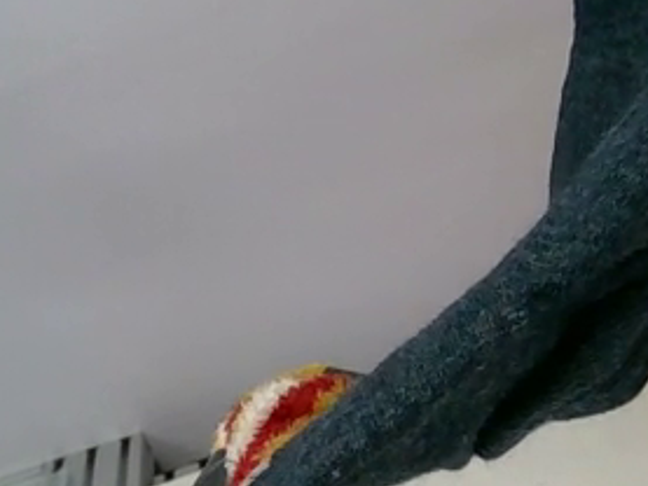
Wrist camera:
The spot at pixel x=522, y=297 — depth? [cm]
10.3
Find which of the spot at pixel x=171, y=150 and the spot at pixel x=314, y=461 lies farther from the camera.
spot at pixel x=171, y=150
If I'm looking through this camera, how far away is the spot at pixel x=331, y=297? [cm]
71.7
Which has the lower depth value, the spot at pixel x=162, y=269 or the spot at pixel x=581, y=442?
spot at pixel x=581, y=442
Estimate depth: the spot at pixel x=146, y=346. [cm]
71.2
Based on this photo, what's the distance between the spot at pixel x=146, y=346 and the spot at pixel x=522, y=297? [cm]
63.4
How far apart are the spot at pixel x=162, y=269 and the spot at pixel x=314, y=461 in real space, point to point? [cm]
59.8
